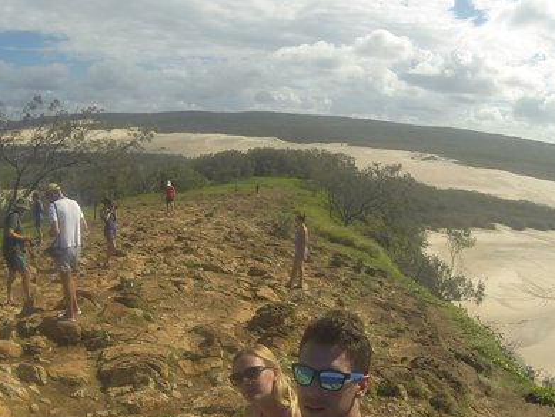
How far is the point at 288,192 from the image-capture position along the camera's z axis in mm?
42179

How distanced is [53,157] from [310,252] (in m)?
17.2

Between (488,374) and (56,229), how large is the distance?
10.9m

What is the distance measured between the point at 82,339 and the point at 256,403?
19.4 ft

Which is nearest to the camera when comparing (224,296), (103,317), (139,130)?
(103,317)

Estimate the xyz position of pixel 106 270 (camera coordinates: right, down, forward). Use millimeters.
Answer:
(-3673, 1330, 13504)

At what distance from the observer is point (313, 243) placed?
23967mm

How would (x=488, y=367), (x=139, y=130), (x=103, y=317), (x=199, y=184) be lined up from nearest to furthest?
(x=103, y=317)
(x=488, y=367)
(x=139, y=130)
(x=199, y=184)

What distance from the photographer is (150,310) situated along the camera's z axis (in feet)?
35.7

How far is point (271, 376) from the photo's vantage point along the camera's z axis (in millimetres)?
3764

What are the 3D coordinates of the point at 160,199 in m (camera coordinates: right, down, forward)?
(-6.39, -0.45, 34.91)

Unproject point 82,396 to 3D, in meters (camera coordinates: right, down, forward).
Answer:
(-2.42, 2.32, 7.61)

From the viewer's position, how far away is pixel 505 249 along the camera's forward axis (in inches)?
2238

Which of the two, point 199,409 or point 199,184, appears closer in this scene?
point 199,409

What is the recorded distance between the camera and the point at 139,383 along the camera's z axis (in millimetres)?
8006

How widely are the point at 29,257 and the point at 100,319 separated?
2.24 meters

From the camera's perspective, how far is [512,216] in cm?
7580

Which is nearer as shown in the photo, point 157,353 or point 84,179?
point 157,353

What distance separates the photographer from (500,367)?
16.5 meters

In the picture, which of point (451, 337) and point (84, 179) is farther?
point (84, 179)

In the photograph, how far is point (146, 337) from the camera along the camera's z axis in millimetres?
9437

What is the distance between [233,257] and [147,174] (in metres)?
33.2

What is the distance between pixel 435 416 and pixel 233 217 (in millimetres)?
16749
